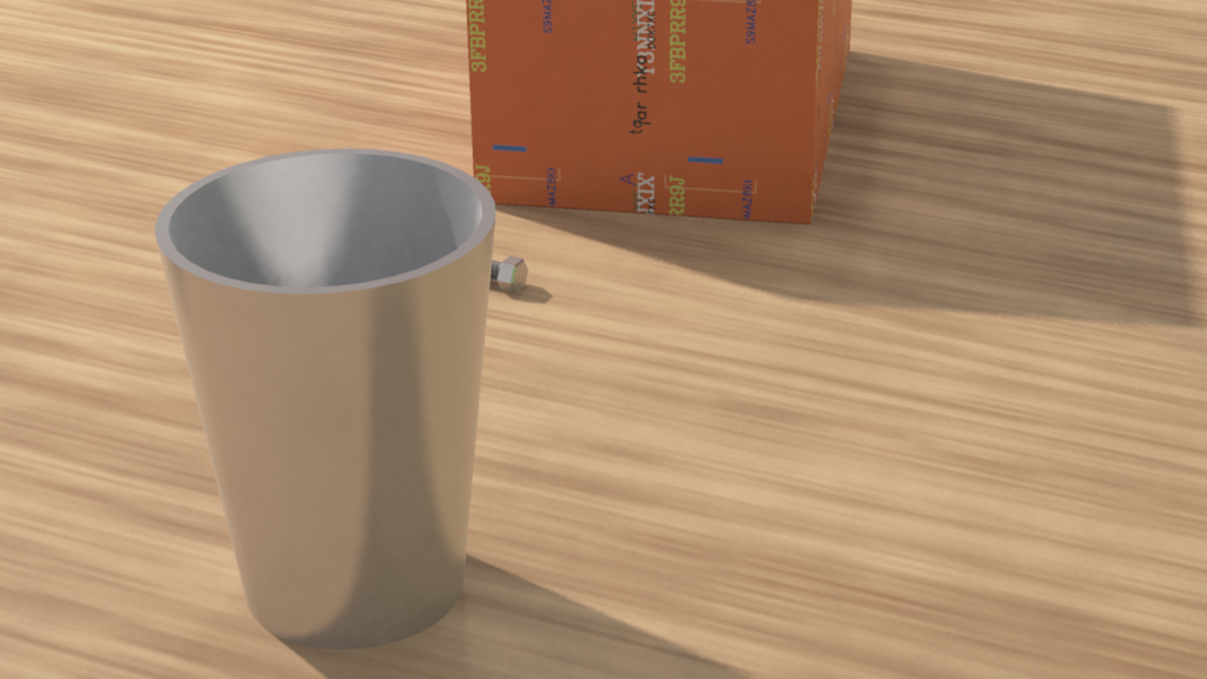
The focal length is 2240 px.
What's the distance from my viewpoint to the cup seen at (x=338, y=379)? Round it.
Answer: It's 0.47 metres away.
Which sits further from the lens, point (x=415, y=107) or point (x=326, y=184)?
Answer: The farther one is point (x=415, y=107).
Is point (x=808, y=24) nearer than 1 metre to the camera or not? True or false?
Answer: True.
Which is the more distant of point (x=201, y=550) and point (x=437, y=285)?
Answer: The more distant is point (x=201, y=550).
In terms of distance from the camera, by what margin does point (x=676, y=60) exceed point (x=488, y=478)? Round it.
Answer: The gap is 0.11 metres.
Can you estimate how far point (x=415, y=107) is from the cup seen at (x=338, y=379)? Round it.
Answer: I'd say 0.34 metres.
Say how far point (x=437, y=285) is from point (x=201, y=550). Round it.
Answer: Best guess: 0.12 metres.
